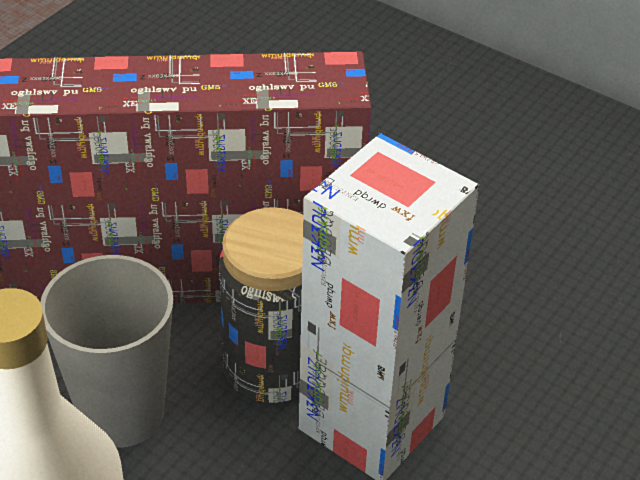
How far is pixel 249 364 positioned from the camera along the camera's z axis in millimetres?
858

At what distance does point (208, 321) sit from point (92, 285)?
0.125 m

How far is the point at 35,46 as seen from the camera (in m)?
1.164

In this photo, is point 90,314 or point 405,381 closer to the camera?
point 405,381

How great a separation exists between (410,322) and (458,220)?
6.5 cm

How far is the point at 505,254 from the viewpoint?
994 millimetres

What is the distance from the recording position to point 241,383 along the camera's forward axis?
0.877m

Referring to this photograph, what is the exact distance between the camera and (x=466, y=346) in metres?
0.928

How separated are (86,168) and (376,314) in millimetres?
233

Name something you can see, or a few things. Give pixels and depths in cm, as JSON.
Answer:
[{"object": "jar", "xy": [262, 303], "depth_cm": 81.1}, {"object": "cup", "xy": [107, 320], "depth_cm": 85.8}]

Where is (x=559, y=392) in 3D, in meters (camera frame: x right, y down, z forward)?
(0.165, 0.105, 0.901)

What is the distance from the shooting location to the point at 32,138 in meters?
0.831

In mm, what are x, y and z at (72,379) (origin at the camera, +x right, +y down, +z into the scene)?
(-153, 86, 807)

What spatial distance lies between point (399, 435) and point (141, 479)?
16.9cm

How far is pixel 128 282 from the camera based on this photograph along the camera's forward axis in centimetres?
83.8

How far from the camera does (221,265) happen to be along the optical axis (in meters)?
0.829

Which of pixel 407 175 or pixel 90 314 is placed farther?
pixel 90 314
